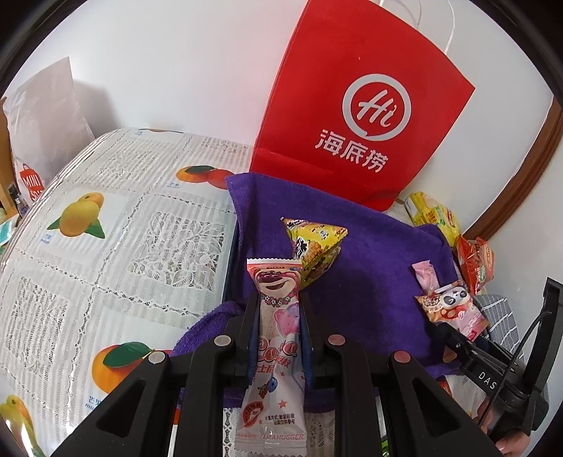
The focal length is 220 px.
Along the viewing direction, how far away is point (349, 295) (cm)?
20.0

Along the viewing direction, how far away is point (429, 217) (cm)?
33.6

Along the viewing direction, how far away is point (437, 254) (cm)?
28.0

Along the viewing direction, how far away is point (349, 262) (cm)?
22.8

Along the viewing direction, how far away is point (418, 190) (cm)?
40.6

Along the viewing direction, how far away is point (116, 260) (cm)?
14.8

